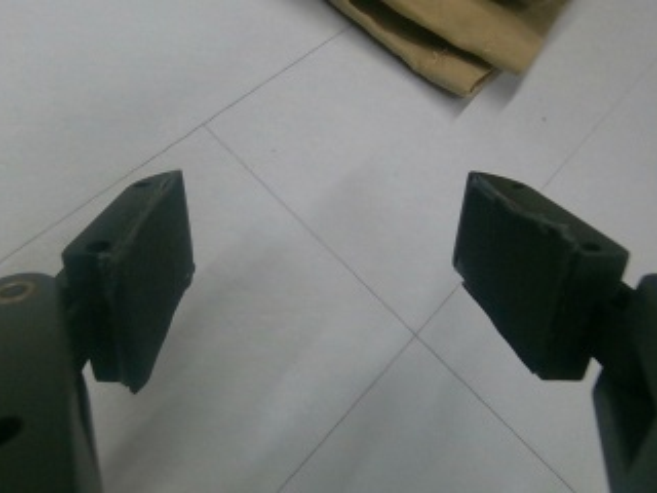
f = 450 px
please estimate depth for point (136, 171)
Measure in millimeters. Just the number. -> 131
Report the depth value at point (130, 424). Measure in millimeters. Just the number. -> 107
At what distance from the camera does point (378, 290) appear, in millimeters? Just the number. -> 134
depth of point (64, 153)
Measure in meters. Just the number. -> 0.128
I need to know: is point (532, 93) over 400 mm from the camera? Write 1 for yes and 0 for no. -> 0
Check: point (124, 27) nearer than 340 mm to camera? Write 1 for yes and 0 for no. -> 1
